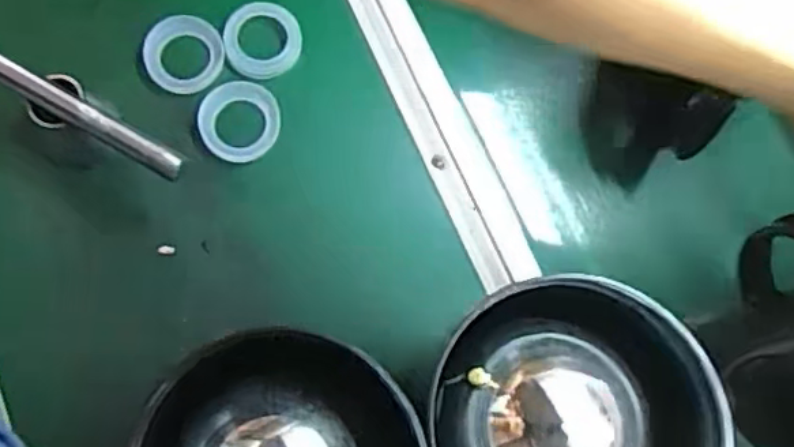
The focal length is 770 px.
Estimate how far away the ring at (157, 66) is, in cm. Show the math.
Opposite edges: (141, 55), (225, 55)
True span ≈ 6.1 cm
Span in the image = 225 - 141 = 84 px
Depth = focal length · true span / span in the image = 770 · 6.1 / 84 = 55.9 cm
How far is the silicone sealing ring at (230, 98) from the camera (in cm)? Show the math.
Opposite edges: (196, 122), (281, 122)
True span ≈ 6.1 cm
Span in the image = 281 - 196 = 85 px
Depth = focal length · true span / span in the image = 770 · 6.1 / 85 = 55.3 cm
